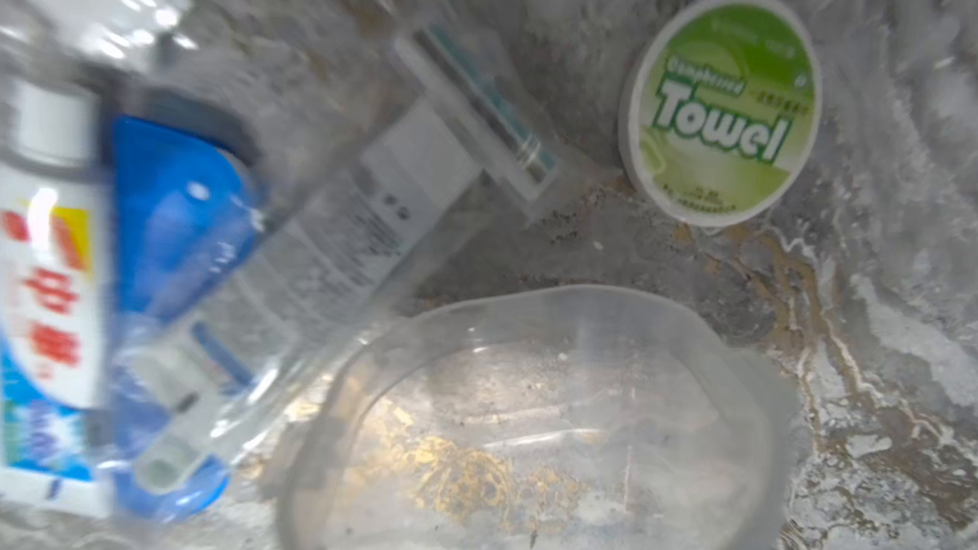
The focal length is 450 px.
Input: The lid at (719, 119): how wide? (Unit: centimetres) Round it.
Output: 5 centimetres, roughly.
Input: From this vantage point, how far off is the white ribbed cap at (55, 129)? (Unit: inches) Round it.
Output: The white ribbed cap at (55, 129) sits about 4 inches away.
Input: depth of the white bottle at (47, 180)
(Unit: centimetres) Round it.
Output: It's 9 centimetres away.
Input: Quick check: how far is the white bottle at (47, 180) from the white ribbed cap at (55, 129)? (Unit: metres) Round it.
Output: That's roughly 0.01 metres.
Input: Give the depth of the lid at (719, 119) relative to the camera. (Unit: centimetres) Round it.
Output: That's 10 centimetres.
